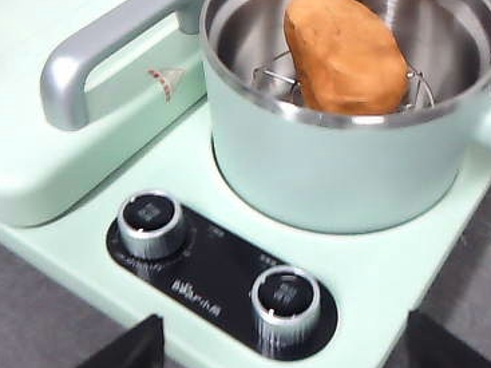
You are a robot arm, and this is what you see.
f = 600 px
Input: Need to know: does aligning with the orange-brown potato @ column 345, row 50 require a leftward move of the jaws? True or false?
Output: False
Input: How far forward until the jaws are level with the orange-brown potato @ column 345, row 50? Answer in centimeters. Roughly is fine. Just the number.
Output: 21
